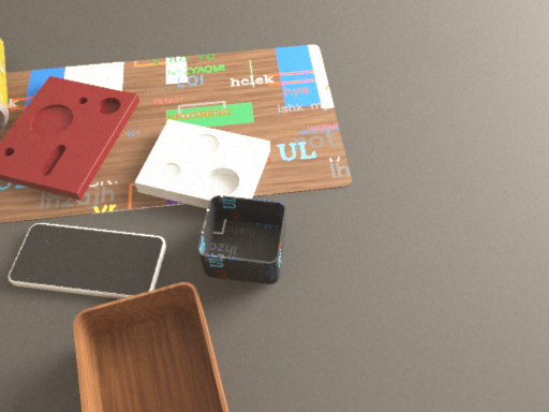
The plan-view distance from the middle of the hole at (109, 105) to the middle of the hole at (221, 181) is 18 cm.
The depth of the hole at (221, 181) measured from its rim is 1 cm.
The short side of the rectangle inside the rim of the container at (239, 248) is 6 cm.
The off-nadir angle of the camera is 34 degrees.
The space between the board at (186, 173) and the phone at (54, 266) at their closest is 5 cm.
